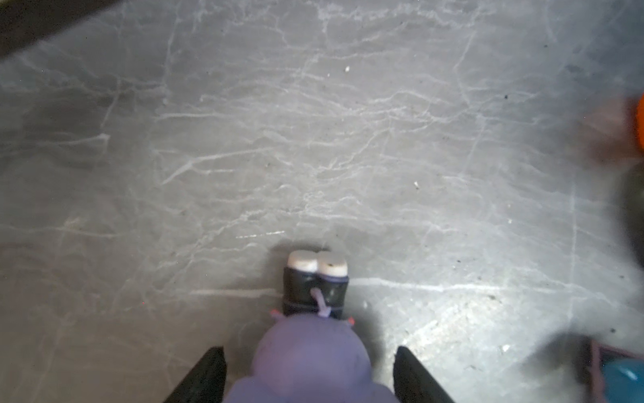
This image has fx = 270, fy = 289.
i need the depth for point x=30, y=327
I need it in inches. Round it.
4 in

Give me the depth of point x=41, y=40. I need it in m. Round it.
0.10 m

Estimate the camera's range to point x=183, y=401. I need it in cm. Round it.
7 cm

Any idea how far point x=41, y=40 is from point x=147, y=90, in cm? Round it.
5 cm

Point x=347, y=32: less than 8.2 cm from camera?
No

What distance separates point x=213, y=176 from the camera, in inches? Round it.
4 in

